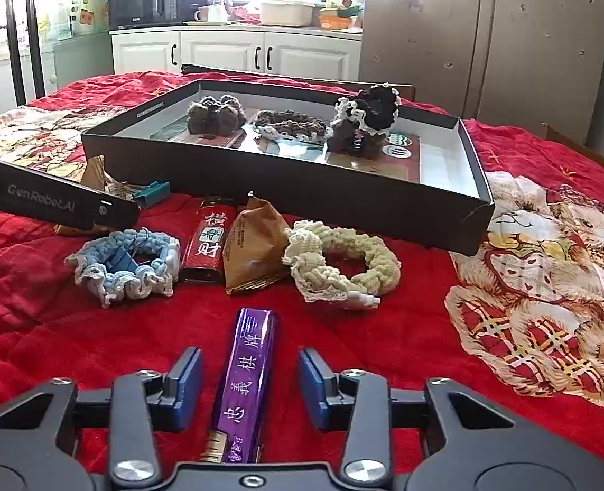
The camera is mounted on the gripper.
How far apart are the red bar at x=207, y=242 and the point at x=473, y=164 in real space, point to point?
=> 0.229 meters
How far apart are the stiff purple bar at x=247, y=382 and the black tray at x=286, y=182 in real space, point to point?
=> 0.149 meters
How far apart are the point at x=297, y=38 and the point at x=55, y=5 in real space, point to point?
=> 1.308 meters
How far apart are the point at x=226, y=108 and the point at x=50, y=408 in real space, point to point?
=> 0.345 meters
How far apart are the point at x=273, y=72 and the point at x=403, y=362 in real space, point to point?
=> 1.782 meters
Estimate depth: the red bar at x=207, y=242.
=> 0.223 meters
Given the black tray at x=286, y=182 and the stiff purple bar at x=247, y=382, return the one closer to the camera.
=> the stiff purple bar
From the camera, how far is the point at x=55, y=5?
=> 1.491 meters
